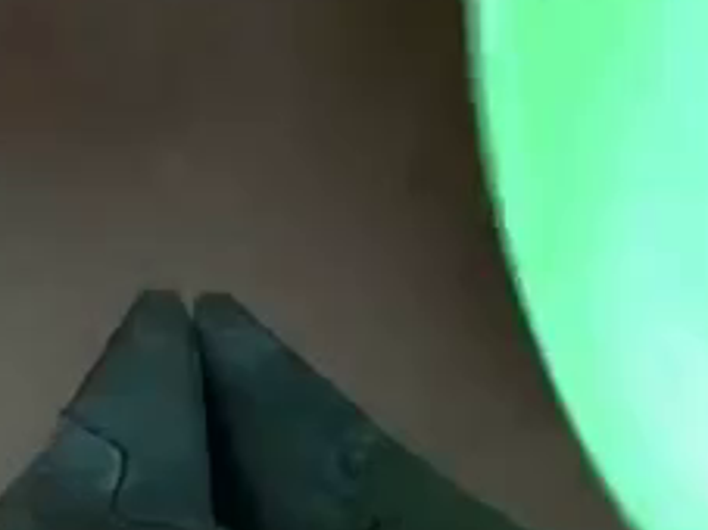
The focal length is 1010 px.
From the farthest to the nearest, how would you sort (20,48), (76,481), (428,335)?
(428,335) > (20,48) > (76,481)

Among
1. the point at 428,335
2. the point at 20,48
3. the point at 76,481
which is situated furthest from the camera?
the point at 428,335

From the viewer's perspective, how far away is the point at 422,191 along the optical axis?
0.160 meters

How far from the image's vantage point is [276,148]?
14.9cm

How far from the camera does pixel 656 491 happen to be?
0.154 meters

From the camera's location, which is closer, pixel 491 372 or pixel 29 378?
pixel 29 378

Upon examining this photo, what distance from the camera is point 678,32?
140 millimetres

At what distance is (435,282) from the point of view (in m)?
0.167

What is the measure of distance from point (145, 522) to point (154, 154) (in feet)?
0.291

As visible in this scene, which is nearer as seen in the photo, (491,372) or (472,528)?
(472,528)

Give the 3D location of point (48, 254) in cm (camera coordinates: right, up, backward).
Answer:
(-4.4, 0.1, -14.3)

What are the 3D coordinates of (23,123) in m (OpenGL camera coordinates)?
(-0.046, 0.020, -0.134)

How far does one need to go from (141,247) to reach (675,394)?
77 millimetres

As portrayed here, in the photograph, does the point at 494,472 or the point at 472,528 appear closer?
the point at 472,528

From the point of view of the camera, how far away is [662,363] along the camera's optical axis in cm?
15.4

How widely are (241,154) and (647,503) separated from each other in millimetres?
73

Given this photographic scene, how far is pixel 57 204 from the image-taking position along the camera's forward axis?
0.460 ft

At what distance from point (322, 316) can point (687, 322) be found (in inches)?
1.99

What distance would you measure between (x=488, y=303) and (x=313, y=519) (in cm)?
10.9

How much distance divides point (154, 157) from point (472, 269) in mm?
55

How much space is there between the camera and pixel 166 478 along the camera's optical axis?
0.222ft

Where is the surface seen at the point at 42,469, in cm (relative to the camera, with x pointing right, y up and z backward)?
(-2.1, -1.4, -6.7)

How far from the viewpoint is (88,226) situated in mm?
143
